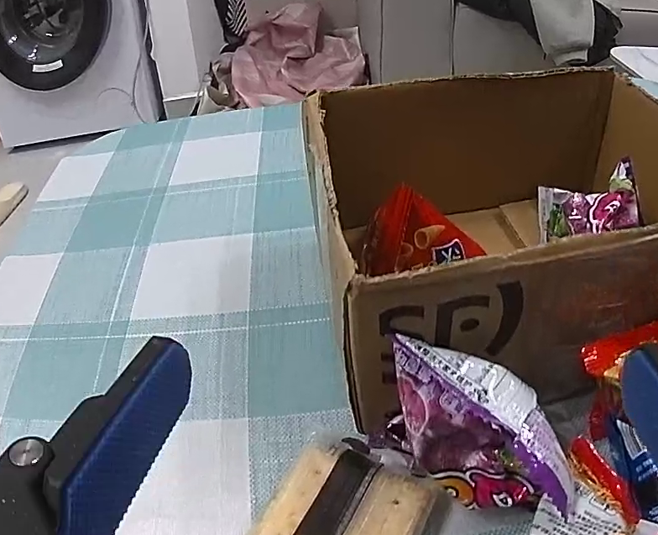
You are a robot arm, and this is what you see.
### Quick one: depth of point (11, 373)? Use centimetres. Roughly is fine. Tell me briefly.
28 cm or so.

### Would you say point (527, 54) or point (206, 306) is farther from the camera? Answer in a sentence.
The more distant is point (527, 54).

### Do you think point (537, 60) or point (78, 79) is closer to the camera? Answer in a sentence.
Point (537, 60) is closer.

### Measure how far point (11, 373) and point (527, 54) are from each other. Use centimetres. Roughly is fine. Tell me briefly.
Around 130 cm.

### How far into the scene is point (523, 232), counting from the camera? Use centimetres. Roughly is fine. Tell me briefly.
Estimated at 32 cm.

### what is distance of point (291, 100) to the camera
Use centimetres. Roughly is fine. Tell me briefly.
Estimated at 146 cm.

